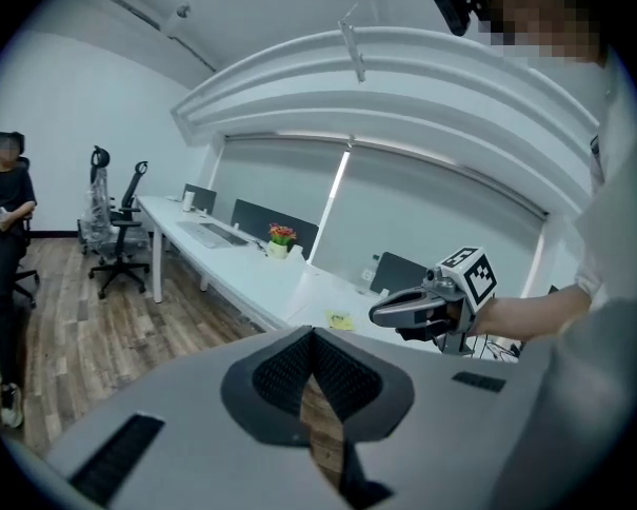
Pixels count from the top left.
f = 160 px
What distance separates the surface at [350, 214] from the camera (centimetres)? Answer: It's roughly 119.5 cm from the lens.
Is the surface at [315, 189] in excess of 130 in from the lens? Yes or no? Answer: no
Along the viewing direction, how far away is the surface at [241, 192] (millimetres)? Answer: It's roughly 1617 mm from the lens.
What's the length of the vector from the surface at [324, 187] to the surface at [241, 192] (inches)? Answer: They're about 39.5 in apart.
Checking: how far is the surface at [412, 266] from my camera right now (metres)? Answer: 0.793 m or so.
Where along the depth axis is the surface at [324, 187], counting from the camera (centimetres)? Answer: It's roughly 125.6 cm from the lens.
